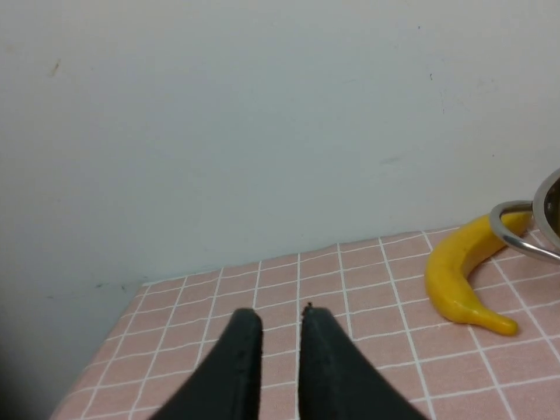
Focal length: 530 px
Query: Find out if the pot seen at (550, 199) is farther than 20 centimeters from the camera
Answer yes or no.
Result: Yes.
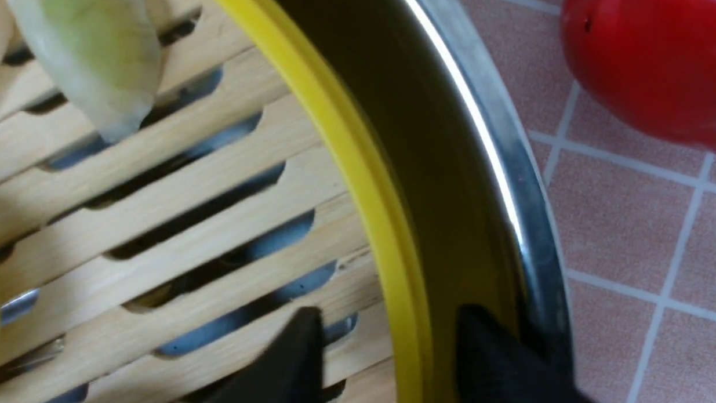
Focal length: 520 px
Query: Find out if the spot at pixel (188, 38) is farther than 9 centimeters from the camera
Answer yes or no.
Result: Yes.
